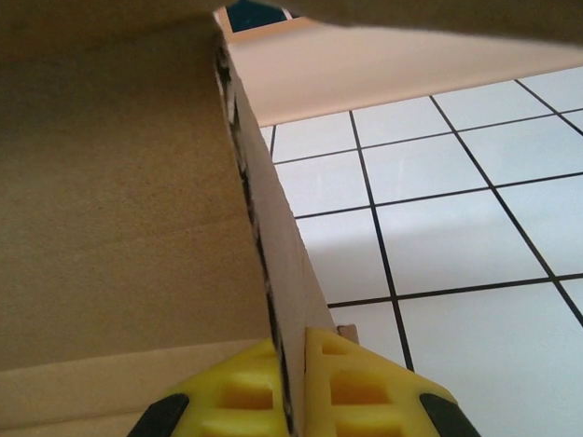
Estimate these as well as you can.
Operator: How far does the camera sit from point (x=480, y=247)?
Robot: Approx. 261 millimeters
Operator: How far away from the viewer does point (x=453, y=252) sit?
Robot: Approx. 263 millimeters
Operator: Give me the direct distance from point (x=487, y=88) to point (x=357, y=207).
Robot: Approx. 254 millimeters
